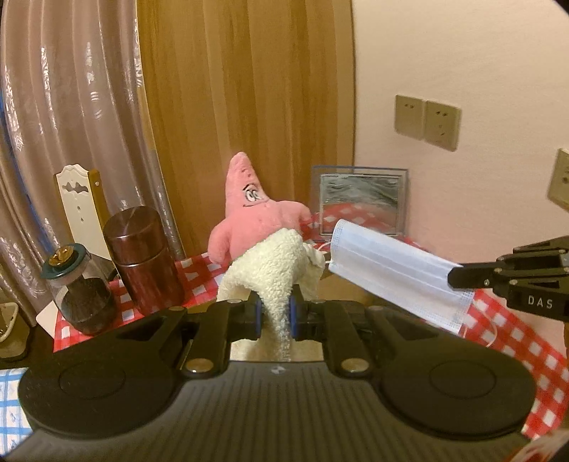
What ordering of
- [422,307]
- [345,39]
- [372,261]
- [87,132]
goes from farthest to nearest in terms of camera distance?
1. [87,132]
2. [345,39]
3. [372,261]
4. [422,307]

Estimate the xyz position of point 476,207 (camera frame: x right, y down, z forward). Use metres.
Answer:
(0.394, -0.036, 0.419)

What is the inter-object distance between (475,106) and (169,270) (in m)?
0.646

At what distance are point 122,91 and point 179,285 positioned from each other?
1.063 m

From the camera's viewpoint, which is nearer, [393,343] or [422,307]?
[393,343]

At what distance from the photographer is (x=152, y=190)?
4.119ft

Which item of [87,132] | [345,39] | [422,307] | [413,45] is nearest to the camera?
[422,307]

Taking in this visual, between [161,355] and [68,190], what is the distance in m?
1.155

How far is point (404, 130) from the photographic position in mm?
528

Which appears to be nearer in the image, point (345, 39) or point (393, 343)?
point (393, 343)

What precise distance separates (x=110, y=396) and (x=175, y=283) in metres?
0.469

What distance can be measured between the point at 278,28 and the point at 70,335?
0.781 metres

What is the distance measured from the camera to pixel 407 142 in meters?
0.535

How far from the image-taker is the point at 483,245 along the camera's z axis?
0.419 metres

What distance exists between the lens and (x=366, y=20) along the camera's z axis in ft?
1.570

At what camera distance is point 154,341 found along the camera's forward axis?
6.5 centimetres

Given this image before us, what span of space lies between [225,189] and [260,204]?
11.4cm

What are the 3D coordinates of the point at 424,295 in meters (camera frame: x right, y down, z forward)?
(0.141, 0.068, 0.221)

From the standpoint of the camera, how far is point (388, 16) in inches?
16.51

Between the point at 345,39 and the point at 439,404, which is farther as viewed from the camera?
the point at 345,39

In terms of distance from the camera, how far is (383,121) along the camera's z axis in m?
0.577

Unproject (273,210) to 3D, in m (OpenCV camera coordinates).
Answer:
(-0.009, -0.028, 0.511)

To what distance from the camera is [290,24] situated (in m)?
0.458
